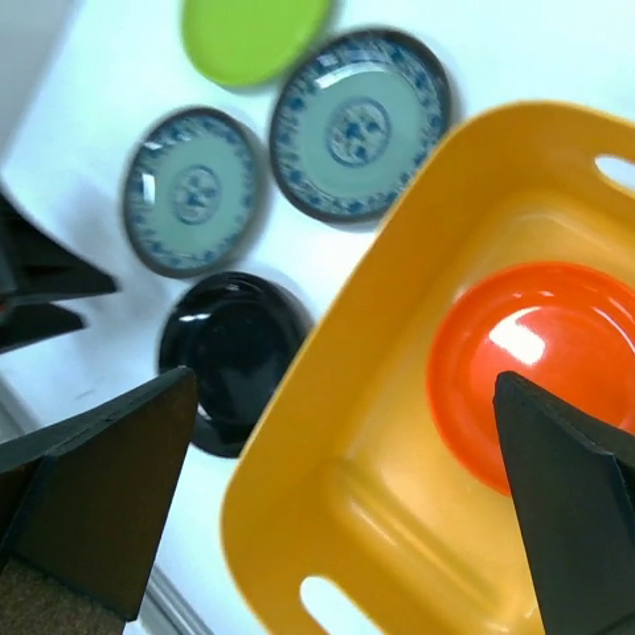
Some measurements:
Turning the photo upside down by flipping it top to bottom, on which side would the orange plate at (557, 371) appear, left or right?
right
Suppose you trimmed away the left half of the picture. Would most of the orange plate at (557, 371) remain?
yes
